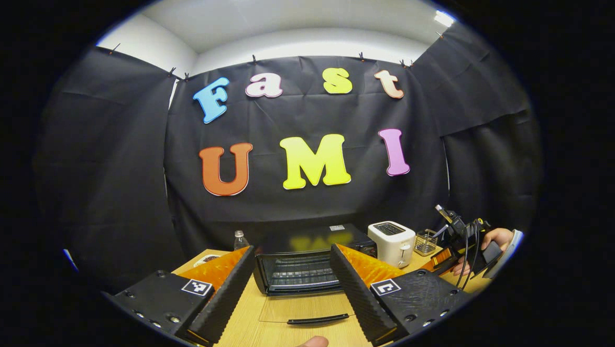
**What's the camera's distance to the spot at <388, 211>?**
approximately 79.3 cm

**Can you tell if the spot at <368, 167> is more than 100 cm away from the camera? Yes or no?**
no

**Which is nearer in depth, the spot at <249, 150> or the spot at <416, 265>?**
the spot at <416, 265>

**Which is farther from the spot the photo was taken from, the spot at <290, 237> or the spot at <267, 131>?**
the spot at <267, 131>

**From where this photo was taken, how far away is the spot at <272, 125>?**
approximately 82.6 cm

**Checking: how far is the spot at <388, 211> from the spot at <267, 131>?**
approximately 79.1 cm

